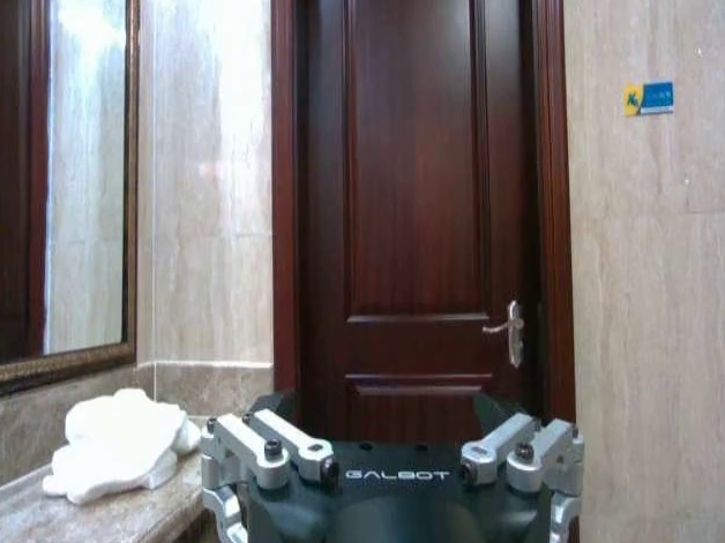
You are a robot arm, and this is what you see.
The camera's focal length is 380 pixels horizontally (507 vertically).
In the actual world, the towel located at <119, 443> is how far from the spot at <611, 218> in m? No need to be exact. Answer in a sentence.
It's about 1.23 meters.
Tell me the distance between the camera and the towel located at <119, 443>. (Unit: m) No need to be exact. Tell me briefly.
Approximately 0.72 meters.
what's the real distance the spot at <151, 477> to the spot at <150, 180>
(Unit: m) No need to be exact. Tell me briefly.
Looks like 0.74 meters.
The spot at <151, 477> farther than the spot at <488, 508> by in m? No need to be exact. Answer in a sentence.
It's 0.60 meters farther away.
